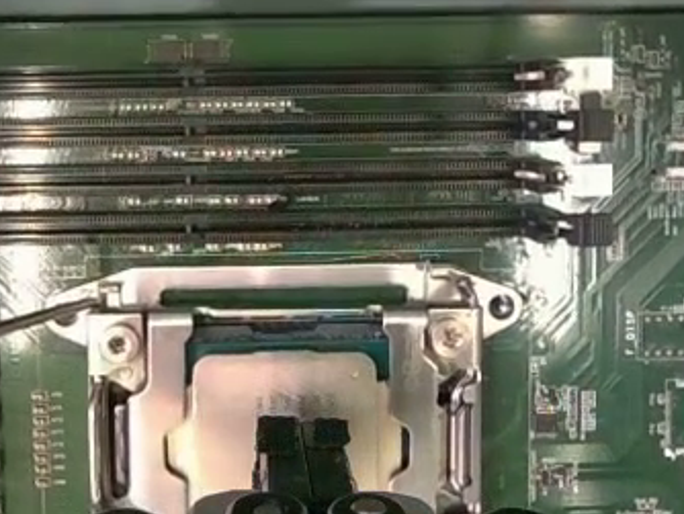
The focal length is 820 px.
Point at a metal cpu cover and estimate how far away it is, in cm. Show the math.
Location: (203, 349)
Opposite edges: (93, 400), (482, 388)
Size in the image = √((482 − 93)² + (400 − 388)²) = 389 px
True size ≈ 8.2 cm
Distance = focal length × true size / size in the image = 820 × 8.2 / 389 = 17.3 cm
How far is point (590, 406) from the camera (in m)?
0.177
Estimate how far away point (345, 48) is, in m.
0.172
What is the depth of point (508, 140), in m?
0.172
